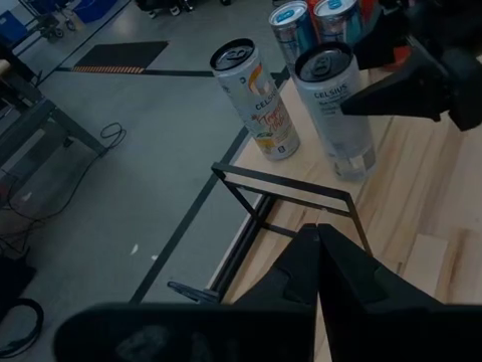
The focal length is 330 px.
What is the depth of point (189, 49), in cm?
303.3
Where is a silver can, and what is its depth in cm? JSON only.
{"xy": [245, 80], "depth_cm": 34.8}
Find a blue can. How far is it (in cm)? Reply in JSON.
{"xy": [290, 20], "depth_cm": 39.8}
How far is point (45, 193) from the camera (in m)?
2.454
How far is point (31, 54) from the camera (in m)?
4.620
